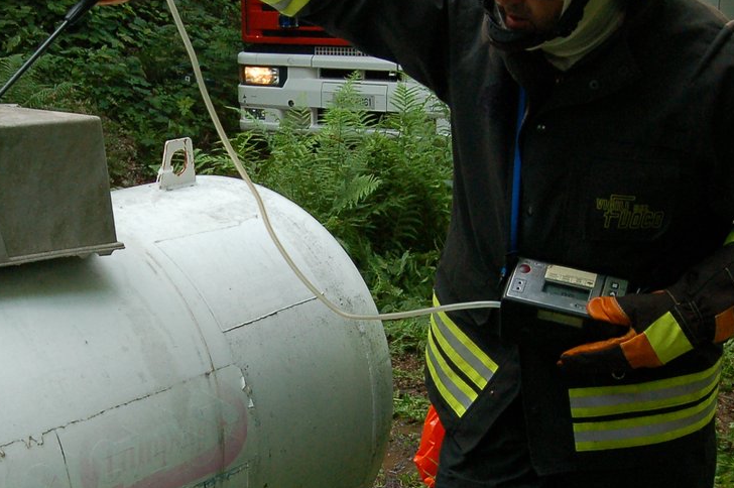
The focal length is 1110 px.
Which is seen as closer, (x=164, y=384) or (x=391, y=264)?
(x=164, y=384)

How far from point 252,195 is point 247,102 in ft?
20.1

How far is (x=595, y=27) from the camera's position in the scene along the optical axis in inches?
96.1

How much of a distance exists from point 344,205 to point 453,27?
3.42 meters

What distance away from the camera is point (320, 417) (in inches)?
106

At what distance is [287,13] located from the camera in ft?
8.57

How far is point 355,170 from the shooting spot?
20.9 feet

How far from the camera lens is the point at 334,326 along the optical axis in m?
2.78

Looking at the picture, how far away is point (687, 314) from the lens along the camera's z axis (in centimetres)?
239

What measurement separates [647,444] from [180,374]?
3.38ft

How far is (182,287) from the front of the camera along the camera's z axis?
2485mm

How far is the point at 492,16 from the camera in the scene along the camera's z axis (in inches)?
96.7

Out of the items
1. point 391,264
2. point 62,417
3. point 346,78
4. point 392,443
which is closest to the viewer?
point 62,417

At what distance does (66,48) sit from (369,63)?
2.71 meters

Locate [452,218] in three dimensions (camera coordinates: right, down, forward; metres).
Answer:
(0.20, -0.06, 2.72)

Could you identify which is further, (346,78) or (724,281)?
(346,78)

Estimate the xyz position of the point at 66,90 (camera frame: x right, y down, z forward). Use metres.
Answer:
(-2.15, -1.10, 7.81)

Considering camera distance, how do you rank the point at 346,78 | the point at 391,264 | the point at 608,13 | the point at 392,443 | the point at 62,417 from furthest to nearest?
the point at 346,78
the point at 391,264
the point at 392,443
the point at 608,13
the point at 62,417

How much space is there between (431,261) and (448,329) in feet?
12.5

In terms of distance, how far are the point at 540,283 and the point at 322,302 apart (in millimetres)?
592

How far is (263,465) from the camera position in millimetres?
2520

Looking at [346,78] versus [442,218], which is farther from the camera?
[346,78]

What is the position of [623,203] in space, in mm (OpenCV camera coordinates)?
(537, -85, 2450)
